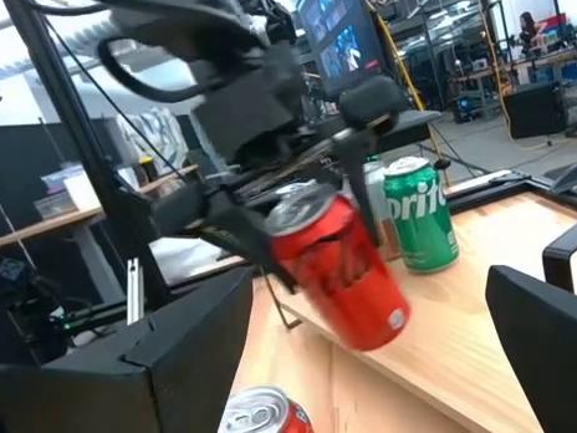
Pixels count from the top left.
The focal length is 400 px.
If you had to nudge the green Sprite can at pixel (420, 215) into the gripper's reach, which direction, left or right, in the camera frame would you nudge it?
Answer: Left
Towing the green Sprite can at pixel (420, 215) and the red can at pixel (346, 271) away from the lens together, is the green Sprite can at pixel (420, 215) the trailing one?
Answer: No
Which of the green Sprite can at pixel (420, 215) or the red can at pixel (346, 271) could the wrist camera touch with a longer straight move?
Answer: The green Sprite can
